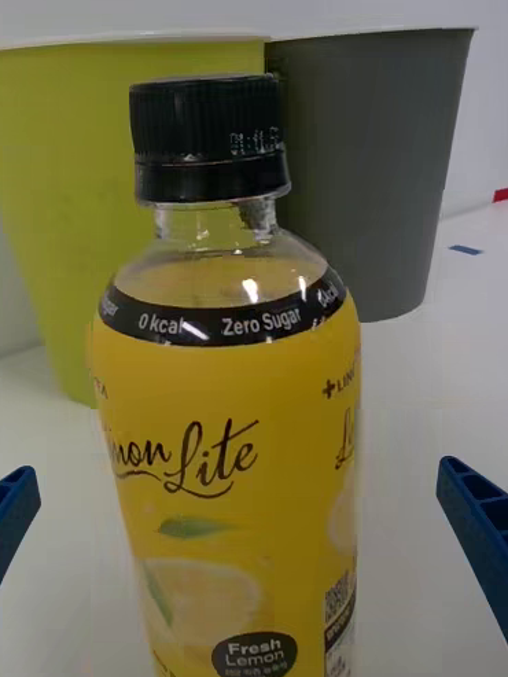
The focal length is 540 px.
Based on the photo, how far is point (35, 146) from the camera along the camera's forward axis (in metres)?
0.283

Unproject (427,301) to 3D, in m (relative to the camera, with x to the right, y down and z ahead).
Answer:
(0.165, -0.036, 0.515)

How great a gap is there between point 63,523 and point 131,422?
213 mm

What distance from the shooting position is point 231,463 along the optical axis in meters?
0.106

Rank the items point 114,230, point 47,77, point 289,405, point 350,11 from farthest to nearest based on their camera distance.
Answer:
point 350,11 > point 114,230 > point 47,77 > point 289,405

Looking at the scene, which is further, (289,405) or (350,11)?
(350,11)

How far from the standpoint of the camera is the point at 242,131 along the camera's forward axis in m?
0.097

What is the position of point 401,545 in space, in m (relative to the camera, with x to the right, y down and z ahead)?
(0.070, 0.099, 0.261)

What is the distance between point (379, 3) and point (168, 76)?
40.7cm

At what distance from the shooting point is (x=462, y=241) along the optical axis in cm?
67.2

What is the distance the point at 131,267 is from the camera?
0.113m

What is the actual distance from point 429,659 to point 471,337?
0.941 ft

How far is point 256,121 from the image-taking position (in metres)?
0.099

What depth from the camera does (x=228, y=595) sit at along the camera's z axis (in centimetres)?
12.3

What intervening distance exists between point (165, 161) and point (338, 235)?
359mm

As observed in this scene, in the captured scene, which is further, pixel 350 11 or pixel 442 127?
pixel 350 11

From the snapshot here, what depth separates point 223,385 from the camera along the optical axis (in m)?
0.099

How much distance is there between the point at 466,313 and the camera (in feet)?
1.588

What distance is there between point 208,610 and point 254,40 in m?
0.296

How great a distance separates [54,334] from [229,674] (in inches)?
10.99

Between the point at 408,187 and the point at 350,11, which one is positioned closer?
the point at 408,187

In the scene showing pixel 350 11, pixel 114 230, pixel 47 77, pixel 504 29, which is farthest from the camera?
pixel 504 29

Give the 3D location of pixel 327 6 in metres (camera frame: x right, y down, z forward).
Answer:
(0.074, -0.335, 0.532)
